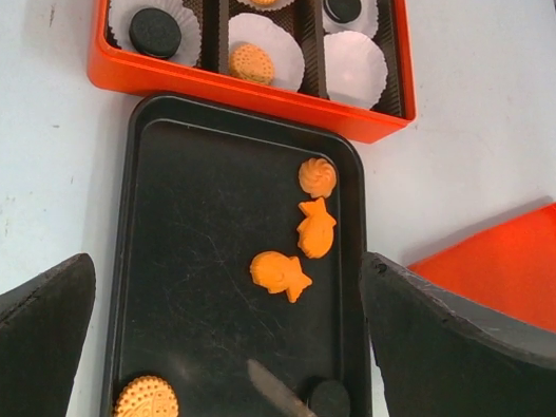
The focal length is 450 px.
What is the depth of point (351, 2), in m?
0.520
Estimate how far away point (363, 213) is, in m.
0.449
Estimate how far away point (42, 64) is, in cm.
36.9
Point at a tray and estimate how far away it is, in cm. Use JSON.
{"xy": [214, 194], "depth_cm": 40.9}
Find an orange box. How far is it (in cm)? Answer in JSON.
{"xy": [125, 71], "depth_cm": 35.5}
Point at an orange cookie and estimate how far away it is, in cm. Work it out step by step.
Position in the image: (146, 414)
Edges: (115, 411), (177, 411)
Size in pixels = 177 - 115 = 62 px
True size ~ 4.7 cm
Depth = focal length * true size / size in pixels = 450 * 4.7 / 62 = 34.1 cm
